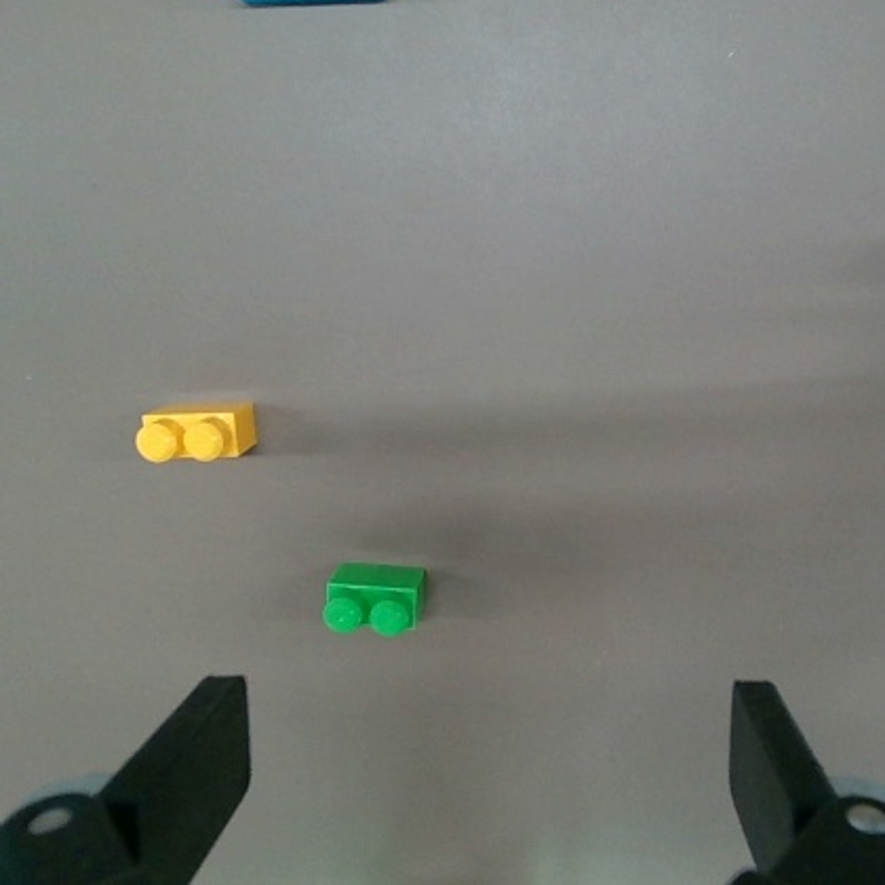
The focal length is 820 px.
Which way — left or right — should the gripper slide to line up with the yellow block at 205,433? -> Left.
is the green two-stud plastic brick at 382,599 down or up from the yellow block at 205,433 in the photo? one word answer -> Down.
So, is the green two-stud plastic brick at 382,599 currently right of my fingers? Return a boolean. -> False
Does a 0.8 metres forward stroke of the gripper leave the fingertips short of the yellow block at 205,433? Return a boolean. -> False
